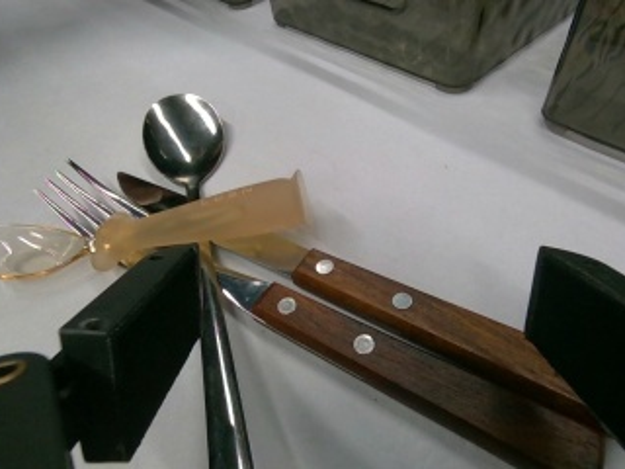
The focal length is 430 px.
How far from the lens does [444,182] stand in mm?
167

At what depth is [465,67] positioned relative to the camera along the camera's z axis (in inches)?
7.71

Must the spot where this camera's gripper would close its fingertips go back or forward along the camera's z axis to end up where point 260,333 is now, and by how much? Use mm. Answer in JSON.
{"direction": "forward", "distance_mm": 22}

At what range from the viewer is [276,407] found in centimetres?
11.9

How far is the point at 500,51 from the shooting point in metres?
0.207

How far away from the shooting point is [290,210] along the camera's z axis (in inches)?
5.58

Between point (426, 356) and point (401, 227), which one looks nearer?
point (426, 356)

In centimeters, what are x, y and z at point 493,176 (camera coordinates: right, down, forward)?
(7.2, -2.3, 16.6)

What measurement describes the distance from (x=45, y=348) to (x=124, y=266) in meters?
0.036

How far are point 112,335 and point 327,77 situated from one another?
0.652ft

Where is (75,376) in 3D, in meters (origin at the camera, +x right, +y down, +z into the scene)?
(-0.034, 0.021, 0.062)

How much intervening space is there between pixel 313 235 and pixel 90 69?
0.210 m

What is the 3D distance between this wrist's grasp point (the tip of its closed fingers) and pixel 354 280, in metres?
0.022

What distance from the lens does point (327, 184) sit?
0.175 metres

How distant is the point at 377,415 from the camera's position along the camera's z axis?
0.374 ft

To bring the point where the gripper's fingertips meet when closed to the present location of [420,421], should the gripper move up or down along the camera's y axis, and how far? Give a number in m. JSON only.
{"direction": "down", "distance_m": 0.043}

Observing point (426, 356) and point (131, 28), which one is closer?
point (426, 356)

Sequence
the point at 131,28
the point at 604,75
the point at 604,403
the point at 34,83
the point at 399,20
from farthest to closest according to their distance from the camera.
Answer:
1. the point at 131,28
2. the point at 34,83
3. the point at 399,20
4. the point at 604,75
5. the point at 604,403

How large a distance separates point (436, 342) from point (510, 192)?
76mm

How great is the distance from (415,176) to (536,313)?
92 millimetres

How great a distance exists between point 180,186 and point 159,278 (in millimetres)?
116

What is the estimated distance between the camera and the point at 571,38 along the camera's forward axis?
0.154 metres

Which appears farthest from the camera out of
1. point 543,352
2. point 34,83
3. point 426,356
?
point 34,83

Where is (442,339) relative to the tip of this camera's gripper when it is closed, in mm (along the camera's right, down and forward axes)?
(24, 22, 3)

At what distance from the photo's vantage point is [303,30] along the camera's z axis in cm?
26.2

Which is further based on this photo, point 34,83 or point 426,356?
point 34,83

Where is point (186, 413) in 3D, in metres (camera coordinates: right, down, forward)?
(-0.036, 0.051, 0.121)
